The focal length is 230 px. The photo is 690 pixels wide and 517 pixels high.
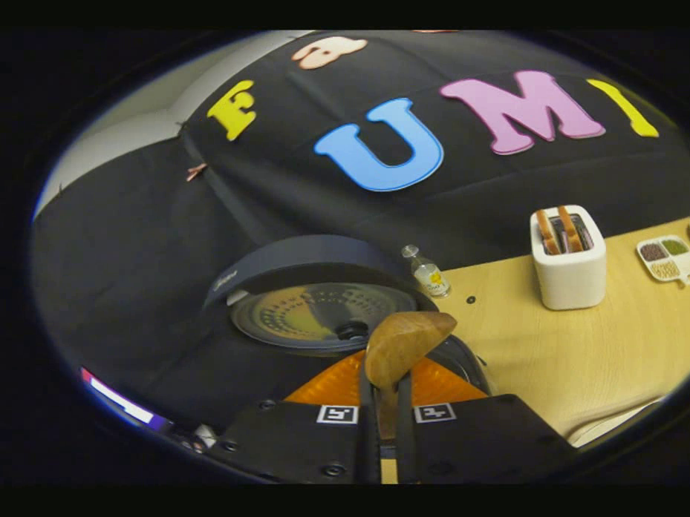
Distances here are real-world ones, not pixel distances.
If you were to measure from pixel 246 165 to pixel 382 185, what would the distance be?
52.2cm

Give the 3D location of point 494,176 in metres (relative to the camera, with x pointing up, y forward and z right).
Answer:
(0.234, 0.409, 0.341)

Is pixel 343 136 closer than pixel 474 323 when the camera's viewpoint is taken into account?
No

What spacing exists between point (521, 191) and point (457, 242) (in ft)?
0.868

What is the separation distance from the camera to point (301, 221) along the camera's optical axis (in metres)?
0.784

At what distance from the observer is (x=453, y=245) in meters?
0.607

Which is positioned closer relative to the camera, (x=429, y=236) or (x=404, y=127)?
(x=404, y=127)

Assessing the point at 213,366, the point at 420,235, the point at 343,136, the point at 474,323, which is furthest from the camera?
the point at 213,366

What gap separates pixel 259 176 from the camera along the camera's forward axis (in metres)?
0.722

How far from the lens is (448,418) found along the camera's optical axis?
0.170ft

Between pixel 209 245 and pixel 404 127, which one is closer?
pixel 404 127

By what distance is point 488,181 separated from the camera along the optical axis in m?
0.426

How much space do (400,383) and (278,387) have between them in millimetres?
1090

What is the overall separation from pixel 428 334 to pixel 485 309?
1.354 feet

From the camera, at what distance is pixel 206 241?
858 millimetres

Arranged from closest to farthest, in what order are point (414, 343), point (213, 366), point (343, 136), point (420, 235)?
point (414, 343) → point (343, 136) → point (420, 235) → point (213, 366)

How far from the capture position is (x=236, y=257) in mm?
874

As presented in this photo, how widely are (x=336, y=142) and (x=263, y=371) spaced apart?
42.82 inches

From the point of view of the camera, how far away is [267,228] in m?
0.833

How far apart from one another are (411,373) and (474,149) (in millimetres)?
526

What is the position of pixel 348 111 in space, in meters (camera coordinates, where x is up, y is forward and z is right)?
(0.426, 0.442, -0.013)

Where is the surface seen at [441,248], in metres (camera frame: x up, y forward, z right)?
(0.039, 0.631, 0.286)

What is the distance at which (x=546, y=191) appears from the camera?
34.6 centimetres
